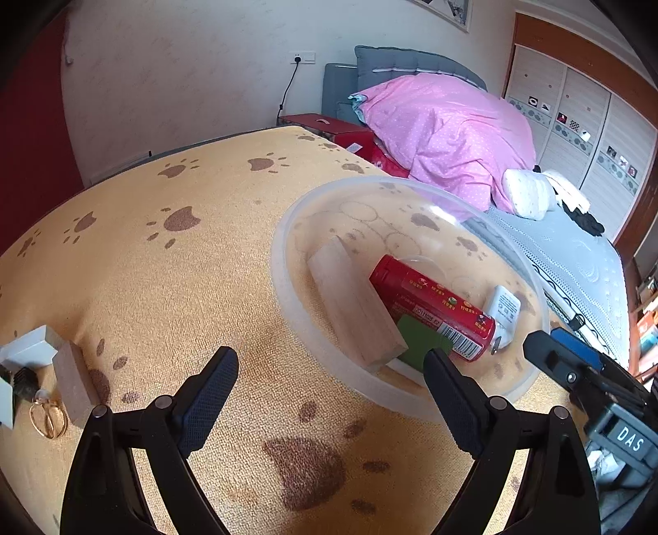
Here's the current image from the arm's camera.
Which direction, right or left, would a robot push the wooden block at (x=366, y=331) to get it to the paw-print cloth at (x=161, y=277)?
left
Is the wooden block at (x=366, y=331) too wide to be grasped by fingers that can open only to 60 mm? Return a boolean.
false
